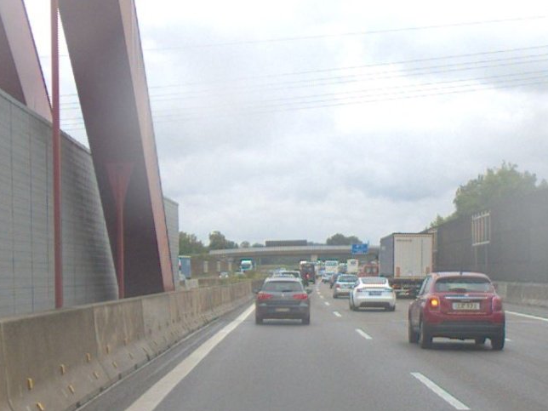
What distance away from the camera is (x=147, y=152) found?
3407 centimetres

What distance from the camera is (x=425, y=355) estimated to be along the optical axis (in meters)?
26.3

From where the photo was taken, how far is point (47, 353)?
13729 mm

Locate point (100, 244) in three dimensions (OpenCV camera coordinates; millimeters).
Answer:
(-4871, 1062, 38697)

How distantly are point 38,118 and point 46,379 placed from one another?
1610cm

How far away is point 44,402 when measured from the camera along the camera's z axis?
13148 mm

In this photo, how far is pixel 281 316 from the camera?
41206 mm

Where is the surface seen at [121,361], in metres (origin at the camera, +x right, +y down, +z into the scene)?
(-2.15, 2.09, 19.24)

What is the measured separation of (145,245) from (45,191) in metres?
8.13

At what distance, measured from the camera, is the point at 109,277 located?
40576mm

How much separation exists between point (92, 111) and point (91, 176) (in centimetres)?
470

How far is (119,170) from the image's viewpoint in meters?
34.3

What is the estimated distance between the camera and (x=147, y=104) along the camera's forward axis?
34.2 metres

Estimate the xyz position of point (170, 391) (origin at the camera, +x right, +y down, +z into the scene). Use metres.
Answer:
(-1.34, 2.30, 17.74)

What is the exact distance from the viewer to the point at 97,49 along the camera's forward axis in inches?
1197
